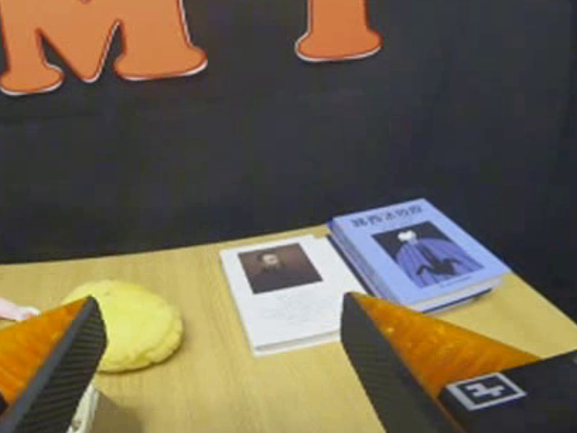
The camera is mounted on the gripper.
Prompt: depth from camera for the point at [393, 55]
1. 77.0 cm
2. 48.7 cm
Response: 1

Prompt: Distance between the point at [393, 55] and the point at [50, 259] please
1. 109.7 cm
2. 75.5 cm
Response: 2

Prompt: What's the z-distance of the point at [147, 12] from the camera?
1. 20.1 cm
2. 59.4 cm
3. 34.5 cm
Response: 2

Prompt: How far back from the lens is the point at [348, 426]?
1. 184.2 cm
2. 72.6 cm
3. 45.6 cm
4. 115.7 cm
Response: 3

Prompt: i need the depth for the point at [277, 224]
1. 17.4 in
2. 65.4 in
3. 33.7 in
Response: 3

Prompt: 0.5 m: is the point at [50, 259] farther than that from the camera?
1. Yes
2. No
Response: 1

